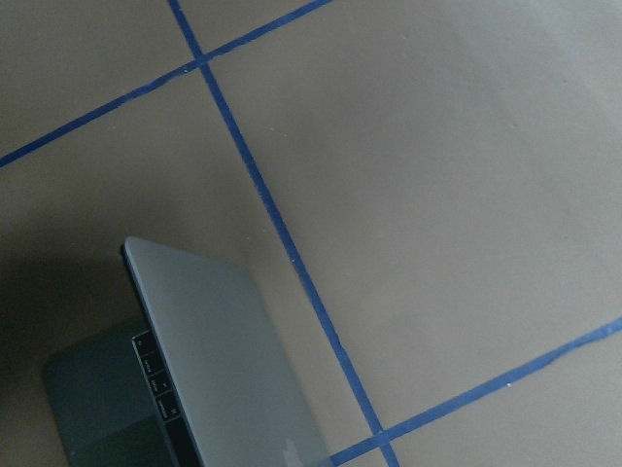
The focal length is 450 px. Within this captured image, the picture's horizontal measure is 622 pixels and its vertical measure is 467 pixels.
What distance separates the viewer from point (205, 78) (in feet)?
1.517

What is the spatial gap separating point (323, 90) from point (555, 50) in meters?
0.225

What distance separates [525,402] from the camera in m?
0.381

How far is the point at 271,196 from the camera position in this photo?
43.4cm

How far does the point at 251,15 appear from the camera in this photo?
1.540 ft

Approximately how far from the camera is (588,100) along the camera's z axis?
0.420 metres

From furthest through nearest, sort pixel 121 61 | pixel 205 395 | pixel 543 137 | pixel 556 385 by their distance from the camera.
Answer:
pixel 121 61 → pixel 543 137 → pixel 556 385 → pixel 205 395

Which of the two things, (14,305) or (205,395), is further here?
(14,305)

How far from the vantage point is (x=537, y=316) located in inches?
15.43

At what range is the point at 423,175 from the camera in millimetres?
423

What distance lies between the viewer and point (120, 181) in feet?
1.486

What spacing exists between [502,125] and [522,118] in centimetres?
1.9

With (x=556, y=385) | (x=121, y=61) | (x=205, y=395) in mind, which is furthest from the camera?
(x=121, y=61)

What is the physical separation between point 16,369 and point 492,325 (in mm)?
445

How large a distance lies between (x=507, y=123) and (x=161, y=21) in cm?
36.8

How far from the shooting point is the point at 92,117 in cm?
46.7

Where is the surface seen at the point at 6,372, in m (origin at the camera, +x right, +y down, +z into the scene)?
(-0.293, 0.130, 0.431)

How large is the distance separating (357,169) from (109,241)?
25.1 centimetres

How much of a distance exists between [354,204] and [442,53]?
0.572 ft

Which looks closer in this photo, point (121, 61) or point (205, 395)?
point (205, 395)

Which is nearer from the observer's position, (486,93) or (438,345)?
(438,345)

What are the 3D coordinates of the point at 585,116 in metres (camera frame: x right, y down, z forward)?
(0.254, -0.111, 0.417)

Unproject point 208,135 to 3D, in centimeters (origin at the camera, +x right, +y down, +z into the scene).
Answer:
(-10.3, -10.0, 45.2)
